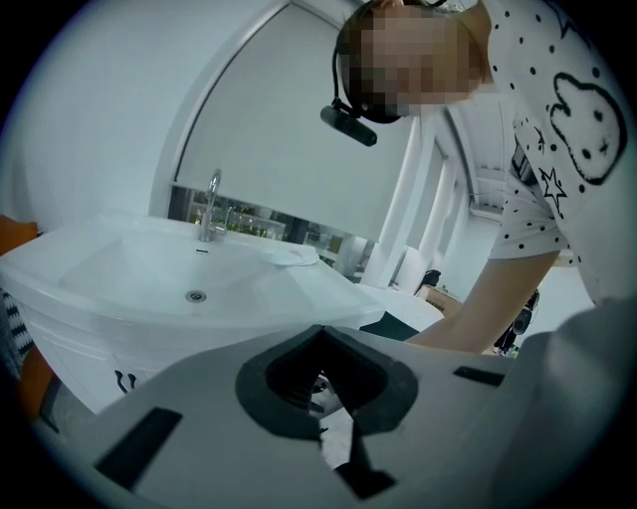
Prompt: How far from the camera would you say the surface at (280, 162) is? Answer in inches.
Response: Estimated at 28.3 inches.

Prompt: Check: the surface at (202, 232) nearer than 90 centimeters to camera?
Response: yes

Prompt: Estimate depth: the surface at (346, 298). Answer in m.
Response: 0.437 meters, roughly.

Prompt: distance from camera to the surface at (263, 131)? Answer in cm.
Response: Around 61.4 centimeters.

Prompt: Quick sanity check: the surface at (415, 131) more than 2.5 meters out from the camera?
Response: no

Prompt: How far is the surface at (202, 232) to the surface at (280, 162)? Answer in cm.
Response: ~52.7 centimeters

